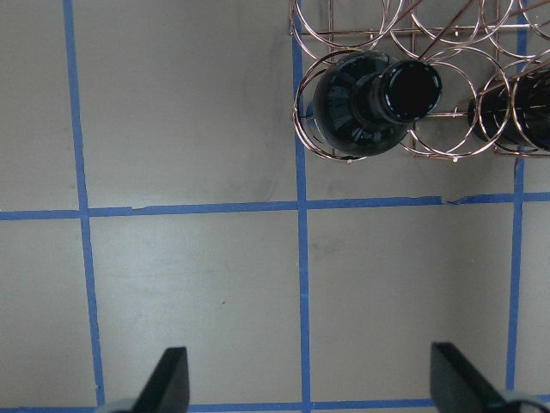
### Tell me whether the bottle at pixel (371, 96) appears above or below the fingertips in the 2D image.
above

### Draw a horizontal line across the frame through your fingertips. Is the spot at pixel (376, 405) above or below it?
below

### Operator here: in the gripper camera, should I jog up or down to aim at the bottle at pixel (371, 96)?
up

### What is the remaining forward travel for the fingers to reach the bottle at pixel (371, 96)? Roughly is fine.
about 2 inches

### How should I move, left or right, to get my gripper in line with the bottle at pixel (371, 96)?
right

